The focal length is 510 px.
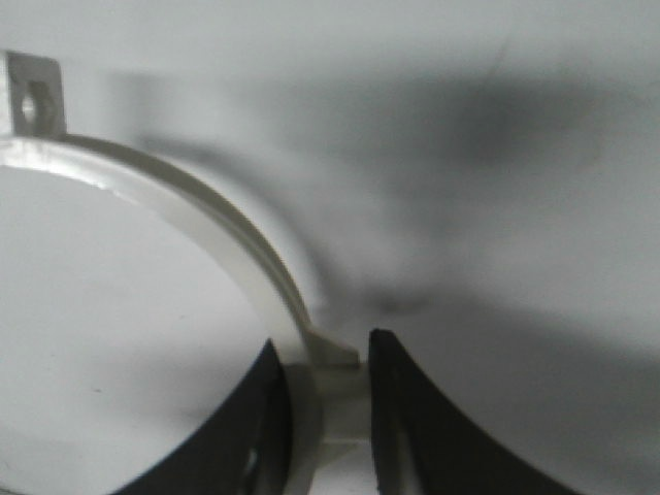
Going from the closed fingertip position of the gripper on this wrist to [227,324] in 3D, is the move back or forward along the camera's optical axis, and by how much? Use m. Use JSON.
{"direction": "forward", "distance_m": 0.026}

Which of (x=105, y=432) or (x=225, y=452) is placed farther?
(x=105, y=432)

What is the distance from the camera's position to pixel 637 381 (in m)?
0.143

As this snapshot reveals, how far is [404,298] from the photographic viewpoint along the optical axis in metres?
0.141

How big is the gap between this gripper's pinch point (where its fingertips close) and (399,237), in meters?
0.041

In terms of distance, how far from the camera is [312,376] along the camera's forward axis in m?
0.101

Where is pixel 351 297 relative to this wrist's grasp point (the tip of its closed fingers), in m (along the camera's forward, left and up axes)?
(0.024, -0.004, 0.015)

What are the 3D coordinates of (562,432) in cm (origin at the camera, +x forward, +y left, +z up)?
(14.6, -6.7, -5.6)

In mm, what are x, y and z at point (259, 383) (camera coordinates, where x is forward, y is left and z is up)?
(91, 12, -26)

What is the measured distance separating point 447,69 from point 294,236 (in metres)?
0.059

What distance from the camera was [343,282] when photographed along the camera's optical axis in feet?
0.460

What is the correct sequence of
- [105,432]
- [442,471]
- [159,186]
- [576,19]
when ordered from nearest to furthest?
[442,471], [159,186], [576,19], [105,432]

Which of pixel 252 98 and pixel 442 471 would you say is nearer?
pixel 442 471

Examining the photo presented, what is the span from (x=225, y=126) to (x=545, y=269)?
3.70 inches

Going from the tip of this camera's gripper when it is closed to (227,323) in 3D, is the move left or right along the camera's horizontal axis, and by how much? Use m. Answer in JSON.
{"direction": "left", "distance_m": 0.031}

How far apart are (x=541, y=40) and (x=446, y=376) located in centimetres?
9.2

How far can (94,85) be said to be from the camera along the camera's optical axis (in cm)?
13.3

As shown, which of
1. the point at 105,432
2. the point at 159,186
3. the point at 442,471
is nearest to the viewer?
the point at 442,471

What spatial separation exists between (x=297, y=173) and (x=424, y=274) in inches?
1.74

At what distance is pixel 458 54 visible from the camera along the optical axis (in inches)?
5.10

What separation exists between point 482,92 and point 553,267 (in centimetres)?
5.1

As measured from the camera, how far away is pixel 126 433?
0.149 meters

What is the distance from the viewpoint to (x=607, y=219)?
0.136m

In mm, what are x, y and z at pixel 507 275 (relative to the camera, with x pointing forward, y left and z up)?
(139, -49, -11)

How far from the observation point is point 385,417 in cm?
9.2

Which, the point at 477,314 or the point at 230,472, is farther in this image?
the point at 477,314

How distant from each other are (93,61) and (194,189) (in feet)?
0.196
